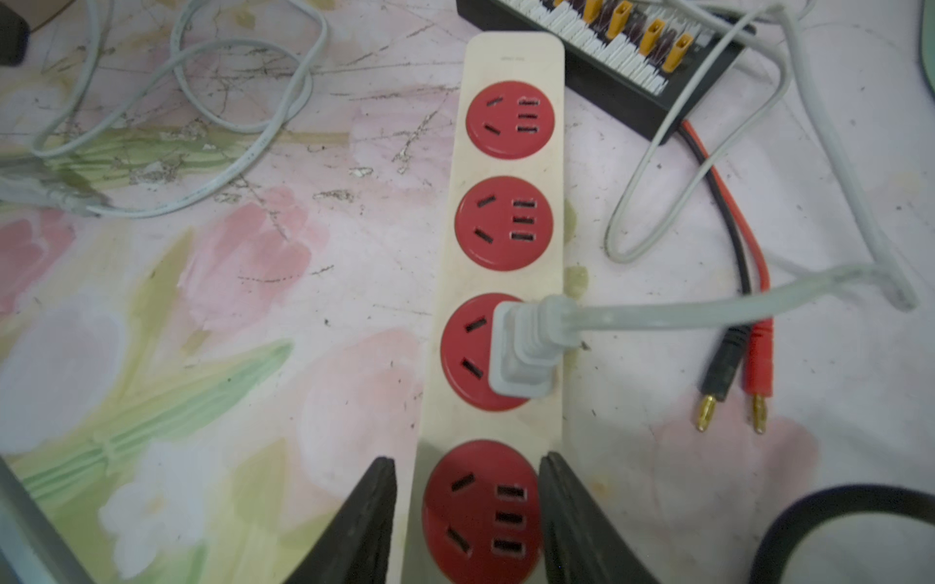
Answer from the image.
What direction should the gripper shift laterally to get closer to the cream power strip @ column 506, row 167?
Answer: Right
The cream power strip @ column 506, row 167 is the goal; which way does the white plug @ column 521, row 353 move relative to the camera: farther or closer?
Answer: Farther
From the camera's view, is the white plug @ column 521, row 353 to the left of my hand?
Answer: No
